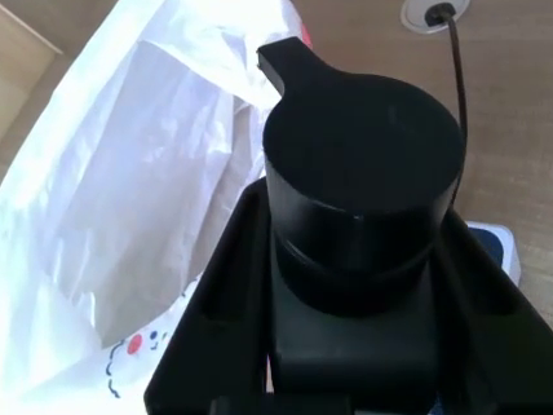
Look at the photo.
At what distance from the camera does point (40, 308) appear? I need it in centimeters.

Approx. 34.8 cm.

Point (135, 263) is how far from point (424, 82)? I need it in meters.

Approx. 0.286 m.

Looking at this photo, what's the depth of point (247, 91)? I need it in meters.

Approx. 0.320 m.

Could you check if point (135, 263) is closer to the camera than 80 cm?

Yes.

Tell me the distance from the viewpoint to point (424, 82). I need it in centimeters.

Approx. 32.2 cm.

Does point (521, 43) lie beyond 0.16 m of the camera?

Yes.

